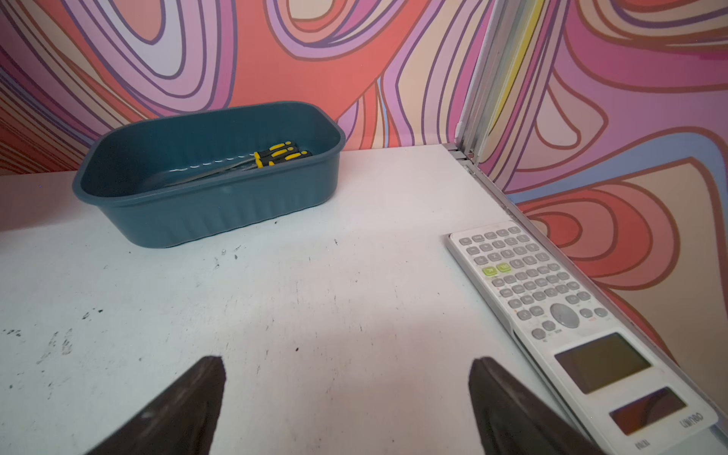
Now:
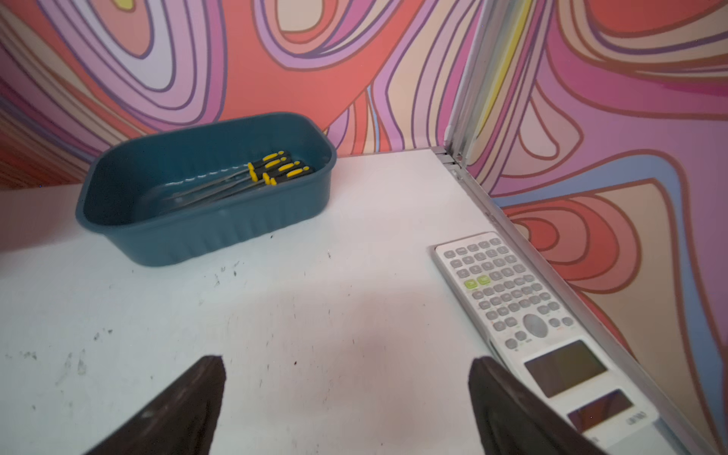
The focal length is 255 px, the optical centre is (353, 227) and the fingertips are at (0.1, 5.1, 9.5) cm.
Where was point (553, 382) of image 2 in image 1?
[589, 377]
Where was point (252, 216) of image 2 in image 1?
[256, 197]
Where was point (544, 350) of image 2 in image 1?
[577, 342]
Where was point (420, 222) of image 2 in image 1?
[432, 212]
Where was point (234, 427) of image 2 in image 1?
[229, 417]
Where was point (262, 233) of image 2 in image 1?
[266, 218]
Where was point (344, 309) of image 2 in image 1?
[351, 296]
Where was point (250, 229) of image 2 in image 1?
[254, 213]
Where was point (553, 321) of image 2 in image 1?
[584, 312]
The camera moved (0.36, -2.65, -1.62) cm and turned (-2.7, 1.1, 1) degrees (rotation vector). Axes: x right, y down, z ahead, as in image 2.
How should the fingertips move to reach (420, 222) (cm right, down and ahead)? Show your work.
Same point in image 1: (432, 212)
Lens distortion: small
With the camera's turn undone = (432, 212) rotated by (2.7, -1.1, -1) degrees = (427, 199)
Shift in y = 199 − 222 = -23 px
Pixels from centre = 199 − 227 = -28 px
Depth = (focal length × move down − pixels from centre × move ahead) / shift = (255 × (-2.65) − (-28) × (-1.62)) / (-23) = (-675.75 − 45.36) / (-23) = -721.11 / (-23) = 31.4 cm
Right of the camera = (x − centre x) × depth / focal length = (420 − 353) × 31.4 / 255 = 8.3 cm
Down from the camera = (y − centre y) × depth / focal length = (222 − 227) × 31.4 / 255 = -0.6 cm
From the fingertips = (right, down, depth) − fingertips = (8.3, -0.6, 31.4) − (0.1, 5.1, 9.5) = (8.2, -5.7, 21.9) cm
If I closed now, would that point be between the fingertips? no
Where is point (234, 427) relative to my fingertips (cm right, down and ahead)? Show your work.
Same point in image 1: (229, 417)
Lens distortion: small, but non-square pixels can throw off triangulation
Estimated depth ≈ 17.2 cm
Right of the camera ≈ -8.0 cm
Down from the camera ≈ 12.6 cm
From the fingertips = (right, down, depth) − fingertips = (-8.0, 12.6, 17.2) − (0.1, 5.1, 9.5) = (-8.1, 7.5, 7.7) cm
If I closed now, would that point be between the fingertips? no
